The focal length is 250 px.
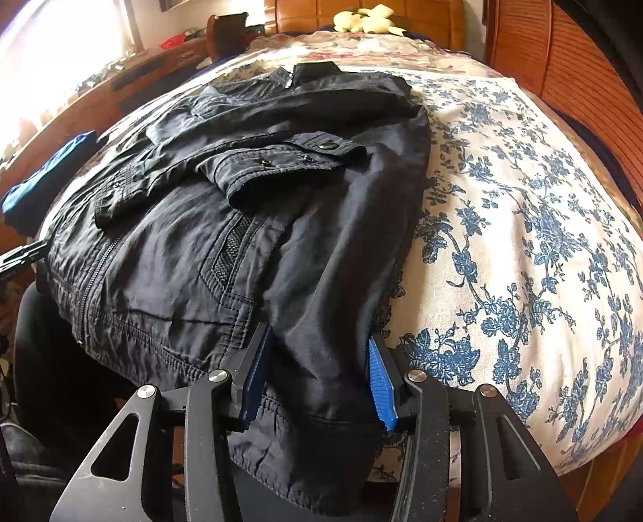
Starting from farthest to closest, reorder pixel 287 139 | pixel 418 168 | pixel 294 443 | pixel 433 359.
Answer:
pixel 287 139 > pixel 418 168 > pixel 433 359 > pixel 294 443

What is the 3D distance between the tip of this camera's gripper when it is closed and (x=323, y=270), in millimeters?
34

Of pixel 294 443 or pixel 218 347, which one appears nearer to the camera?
pixel 294 443

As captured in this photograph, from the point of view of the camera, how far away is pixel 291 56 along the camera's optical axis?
787 mm

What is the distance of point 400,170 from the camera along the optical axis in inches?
6.99

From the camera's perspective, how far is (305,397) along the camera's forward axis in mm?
96

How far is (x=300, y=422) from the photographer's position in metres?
0.090

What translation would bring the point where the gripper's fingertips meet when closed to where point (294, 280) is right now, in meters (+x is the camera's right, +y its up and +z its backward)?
(-0.012, 0.029, -0.002)

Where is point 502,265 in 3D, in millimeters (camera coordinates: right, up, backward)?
(123, 0, -129)

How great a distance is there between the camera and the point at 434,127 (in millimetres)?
285

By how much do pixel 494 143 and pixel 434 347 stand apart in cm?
32.7

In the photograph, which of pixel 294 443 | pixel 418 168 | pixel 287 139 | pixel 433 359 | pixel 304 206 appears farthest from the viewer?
pixel 287 139

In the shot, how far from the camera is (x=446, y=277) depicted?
0.425 feet

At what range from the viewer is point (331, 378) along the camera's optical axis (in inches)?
3.76

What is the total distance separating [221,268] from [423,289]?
11.6 cm

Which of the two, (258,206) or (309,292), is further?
(258,206)

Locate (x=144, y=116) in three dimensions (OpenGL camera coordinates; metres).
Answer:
(-0.519, 0.455, -0.513)

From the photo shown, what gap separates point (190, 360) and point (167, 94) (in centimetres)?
107.4

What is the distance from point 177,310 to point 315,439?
10.4 centimetres

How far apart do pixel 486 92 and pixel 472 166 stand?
0.409 metres

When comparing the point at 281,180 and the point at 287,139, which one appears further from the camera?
the point at 287,139

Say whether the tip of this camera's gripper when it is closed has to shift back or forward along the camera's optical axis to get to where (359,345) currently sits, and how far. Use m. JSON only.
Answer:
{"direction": "back", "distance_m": 0.022}

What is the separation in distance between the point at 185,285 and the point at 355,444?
0.127m

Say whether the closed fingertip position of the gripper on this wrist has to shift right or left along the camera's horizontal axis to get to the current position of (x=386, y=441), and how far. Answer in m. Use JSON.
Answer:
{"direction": "right", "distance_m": 0.033}

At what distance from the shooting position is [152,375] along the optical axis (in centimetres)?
12.6

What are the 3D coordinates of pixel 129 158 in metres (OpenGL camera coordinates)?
(-0.332, 0.194, -0.320)

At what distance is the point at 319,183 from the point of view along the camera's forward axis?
18.1 centimetres
